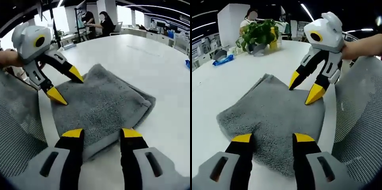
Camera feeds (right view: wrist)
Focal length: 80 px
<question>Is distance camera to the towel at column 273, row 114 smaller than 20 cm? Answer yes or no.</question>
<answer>yes</answer>
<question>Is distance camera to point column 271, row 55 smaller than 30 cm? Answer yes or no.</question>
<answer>no</answer>
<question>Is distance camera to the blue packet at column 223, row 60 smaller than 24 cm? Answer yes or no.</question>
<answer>no</answer>
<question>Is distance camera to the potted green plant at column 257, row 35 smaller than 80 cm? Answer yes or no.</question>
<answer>yes</answer>
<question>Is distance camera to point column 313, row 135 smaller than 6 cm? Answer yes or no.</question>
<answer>no</answer>
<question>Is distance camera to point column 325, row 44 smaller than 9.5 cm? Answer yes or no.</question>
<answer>no</answer>
